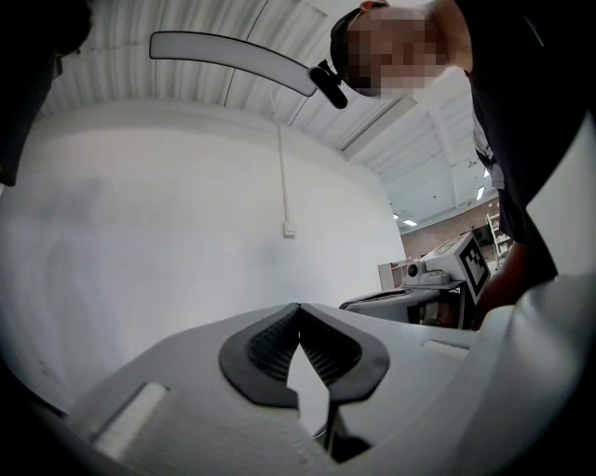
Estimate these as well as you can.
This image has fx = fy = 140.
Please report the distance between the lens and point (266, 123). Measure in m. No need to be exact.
1.3 m.

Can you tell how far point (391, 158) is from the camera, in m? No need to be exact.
2.1 m.

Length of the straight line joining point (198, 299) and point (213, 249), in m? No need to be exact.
0.3 m.

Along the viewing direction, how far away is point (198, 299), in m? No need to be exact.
0.6 m.

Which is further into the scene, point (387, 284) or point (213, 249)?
Point (387, 284).

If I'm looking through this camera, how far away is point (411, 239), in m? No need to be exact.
5.8 m.

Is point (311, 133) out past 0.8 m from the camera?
Yes.

